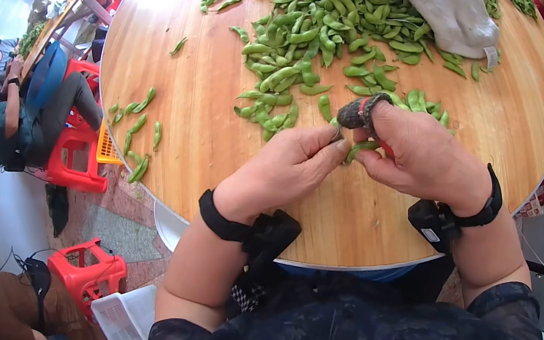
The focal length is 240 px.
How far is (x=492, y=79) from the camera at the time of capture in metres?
0.241

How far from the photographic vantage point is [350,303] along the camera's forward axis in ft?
0.788

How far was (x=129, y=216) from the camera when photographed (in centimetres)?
123.0

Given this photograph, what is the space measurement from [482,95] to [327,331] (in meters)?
0.398

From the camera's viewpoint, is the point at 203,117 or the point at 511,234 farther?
the point at 203,117

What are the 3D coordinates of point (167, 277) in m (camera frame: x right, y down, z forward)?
(-0.139, 0.134, 0.264)

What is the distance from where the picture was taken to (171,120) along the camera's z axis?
334mm

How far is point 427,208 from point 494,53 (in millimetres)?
301

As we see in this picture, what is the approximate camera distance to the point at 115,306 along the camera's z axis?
3.258 feet

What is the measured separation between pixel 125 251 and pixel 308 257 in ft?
4.574

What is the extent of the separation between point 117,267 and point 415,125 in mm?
1545

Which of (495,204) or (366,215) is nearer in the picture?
(495,204)

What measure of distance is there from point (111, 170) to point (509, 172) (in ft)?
5.781

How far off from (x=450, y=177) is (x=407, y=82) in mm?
180

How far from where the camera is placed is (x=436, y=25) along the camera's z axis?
0.738 feet

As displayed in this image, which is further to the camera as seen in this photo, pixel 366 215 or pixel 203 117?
pixel 203 117

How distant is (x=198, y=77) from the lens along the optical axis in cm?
33.4

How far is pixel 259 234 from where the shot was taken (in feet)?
0.763

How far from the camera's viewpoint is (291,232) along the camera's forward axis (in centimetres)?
24.8

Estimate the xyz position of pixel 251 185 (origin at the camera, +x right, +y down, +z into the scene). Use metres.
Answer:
(-0.018, 0.014, 0.209)

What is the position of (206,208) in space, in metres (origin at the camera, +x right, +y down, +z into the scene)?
(-0.066, 0.037, 0.229)
